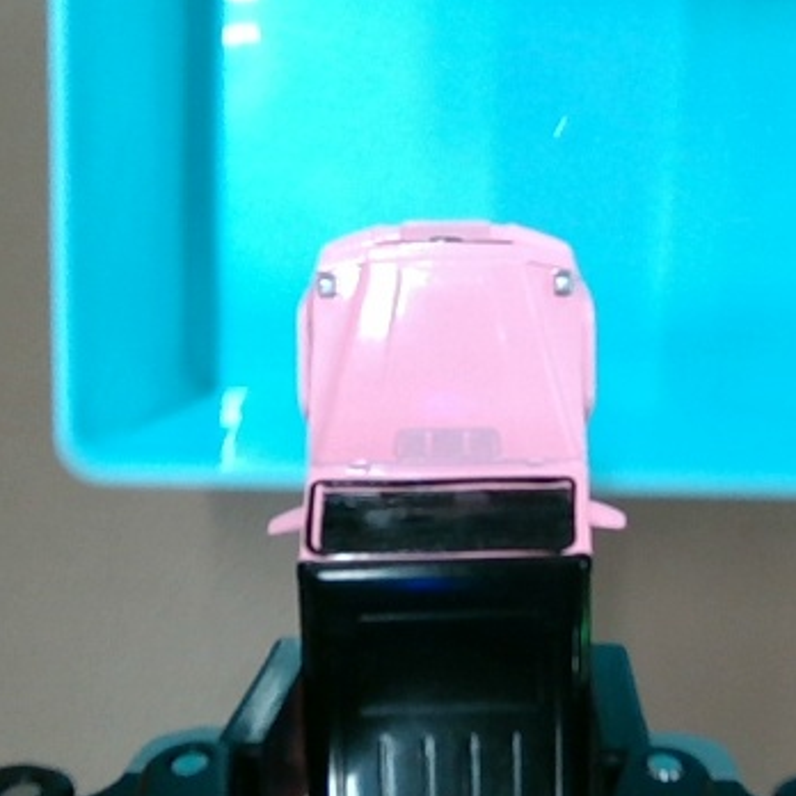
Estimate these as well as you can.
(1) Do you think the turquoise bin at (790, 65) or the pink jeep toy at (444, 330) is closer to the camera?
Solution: the pink jeep toy
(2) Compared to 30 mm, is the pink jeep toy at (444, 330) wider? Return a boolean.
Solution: true
